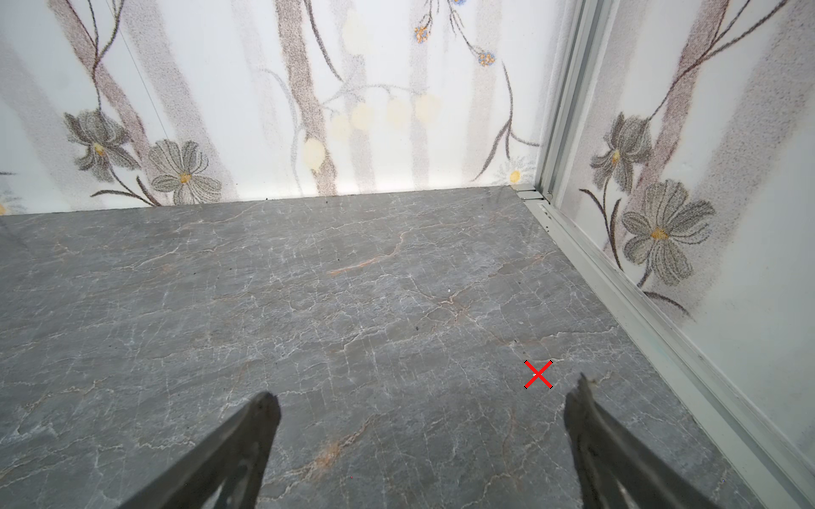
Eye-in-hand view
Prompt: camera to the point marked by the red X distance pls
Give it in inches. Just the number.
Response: 8.7

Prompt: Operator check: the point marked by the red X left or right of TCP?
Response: right

